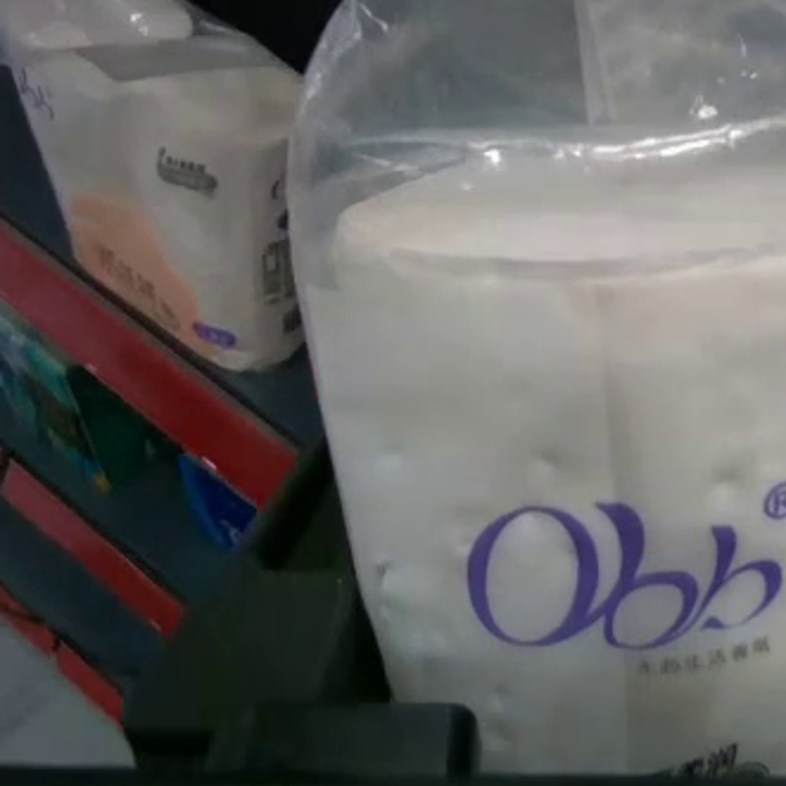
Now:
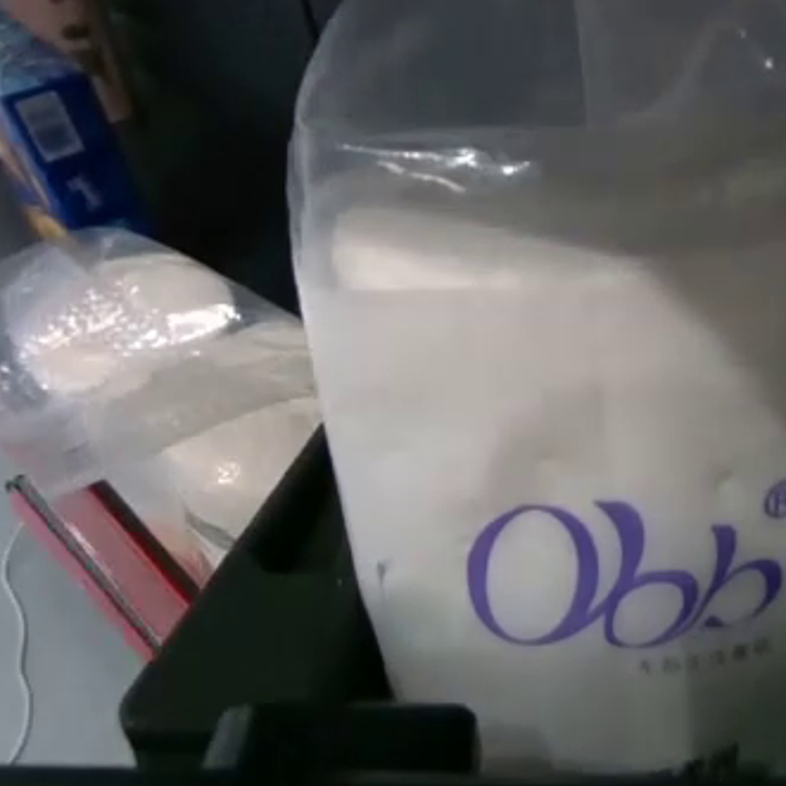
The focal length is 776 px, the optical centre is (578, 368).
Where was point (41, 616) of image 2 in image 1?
out of view
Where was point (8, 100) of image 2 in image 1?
out of view
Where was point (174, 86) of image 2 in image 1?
out of view
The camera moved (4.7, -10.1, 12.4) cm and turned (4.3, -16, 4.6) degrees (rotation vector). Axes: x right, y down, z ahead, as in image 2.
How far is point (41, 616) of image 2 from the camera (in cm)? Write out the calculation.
In image 1: out of view, so can't triangulate
Depth ≈ 137.8 cm
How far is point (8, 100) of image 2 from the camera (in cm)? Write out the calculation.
In image 1: out of view, so can't triangulate
Depth ≈ 44.5 cm
